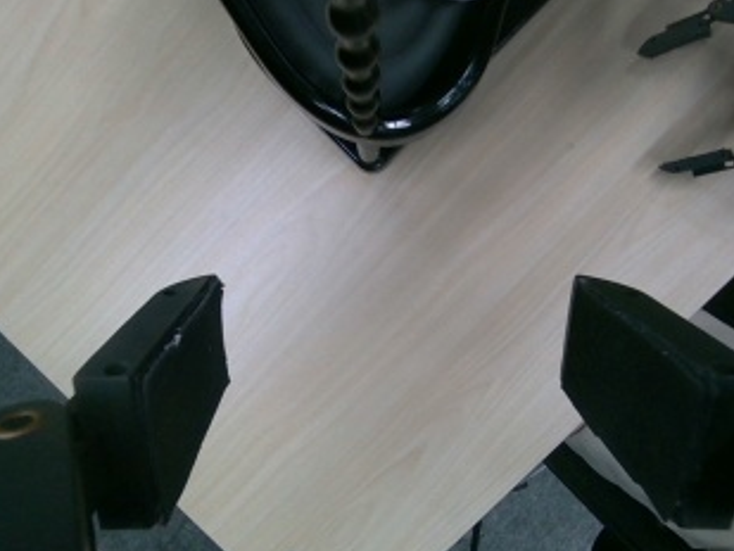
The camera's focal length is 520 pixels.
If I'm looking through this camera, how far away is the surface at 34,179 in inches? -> The depth is 15.1 inches.
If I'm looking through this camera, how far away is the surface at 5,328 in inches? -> The depth is 15.3 inches.
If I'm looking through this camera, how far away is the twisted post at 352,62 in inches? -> The depth is 7.0 inches.
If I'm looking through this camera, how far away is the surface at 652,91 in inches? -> The depth is 14.9 inches.
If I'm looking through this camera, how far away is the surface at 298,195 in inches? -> The depth is 15.1 inches.
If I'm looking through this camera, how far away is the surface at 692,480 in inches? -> The depth is 2.8 inches.
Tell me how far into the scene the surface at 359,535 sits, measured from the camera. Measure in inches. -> Looks like 15.7 inches.
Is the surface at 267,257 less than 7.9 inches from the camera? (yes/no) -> no
